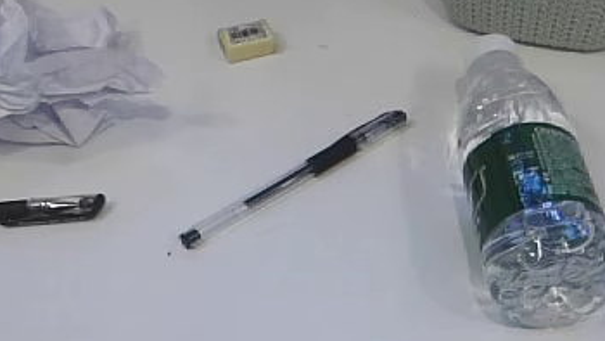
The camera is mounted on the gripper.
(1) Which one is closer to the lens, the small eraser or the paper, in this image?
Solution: the paper
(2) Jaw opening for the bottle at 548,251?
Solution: 5.4 cm
